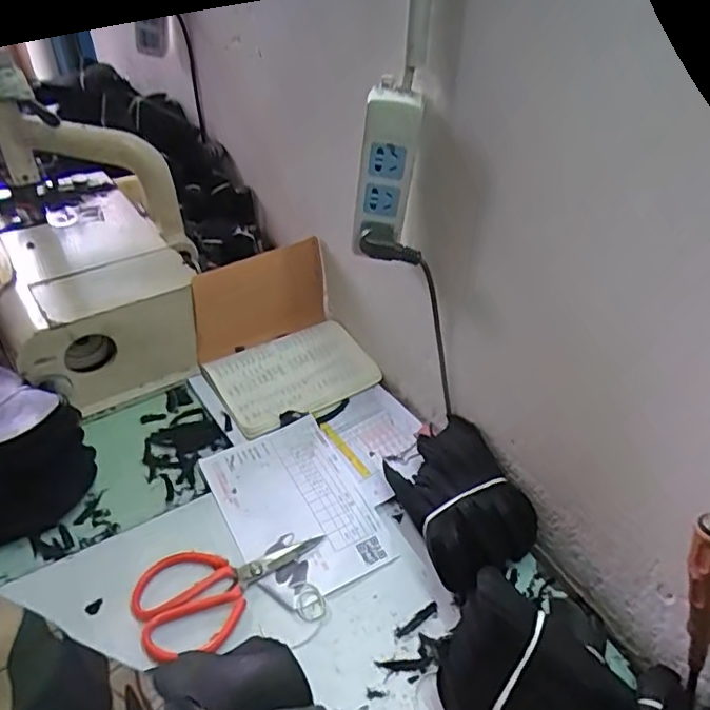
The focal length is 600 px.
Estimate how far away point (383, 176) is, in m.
0.57
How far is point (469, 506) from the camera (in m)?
0.60
